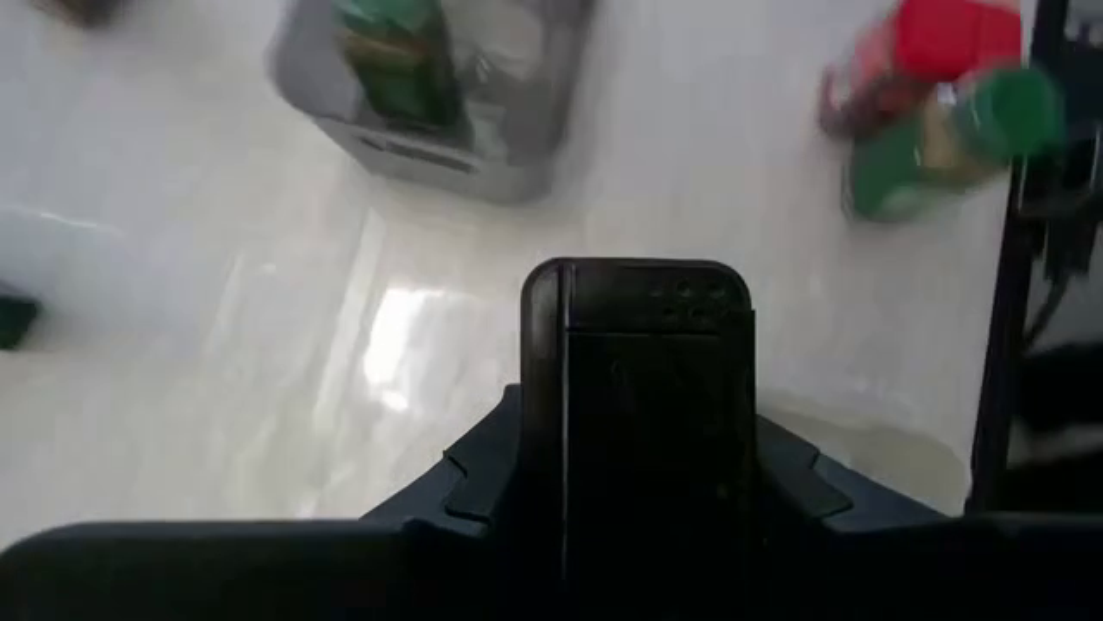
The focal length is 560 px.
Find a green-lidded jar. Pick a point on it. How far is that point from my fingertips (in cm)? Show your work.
Where the fingertips would meet: at (608, 413), depth ≈ 11.0 cm
Green-lidded jar: at (986, 121), depth ≈ 24.8 cm
Forward = object depth − fingertip depth = 24.8 − 11.0 = 13.8 cm
Right of the fingertips ≈ 18.4 cm
Down from the fingertips ≈ -10.7 cm
Total distance = √(forward² + right² + down²) = √(13.8² + 18.4² + (-10.7)²) = 25.4 cm
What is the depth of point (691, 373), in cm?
7.4
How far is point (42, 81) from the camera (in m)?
0.321
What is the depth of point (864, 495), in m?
0.063
